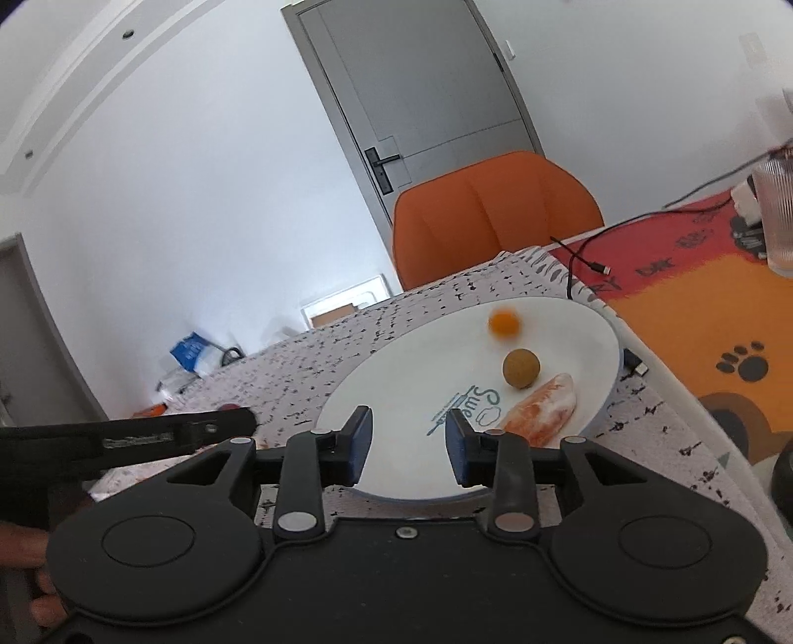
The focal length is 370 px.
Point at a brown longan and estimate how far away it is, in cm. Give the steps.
Pixel: (521, 368)
Edges: (510, 385), (532, 352)
Size in the image = sqrt((532 - 510)**2 + (385 - 352)**2) = 40 px
True size ~ 2.6 cm
Depth = focal length * true size / size in the image = 370 * 2.6 / 40 = 24.1 cm
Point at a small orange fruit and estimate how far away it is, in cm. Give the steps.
Pixel: (503, 323)
Edges: (487, 324), (521, 324)
Size in the image = 521 - 487 = 34 px
True size ~ 2.8 cm
Depth = focal length * true size / size in the image = 370 * 2.8 / 34 = 30.5 cm
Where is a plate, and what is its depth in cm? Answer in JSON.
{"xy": [397, 377], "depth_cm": 30.1}
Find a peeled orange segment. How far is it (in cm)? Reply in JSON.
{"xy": [540, 409], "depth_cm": 18.8}
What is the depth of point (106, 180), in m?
1.596
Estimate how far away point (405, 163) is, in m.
1.597
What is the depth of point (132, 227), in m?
1.718
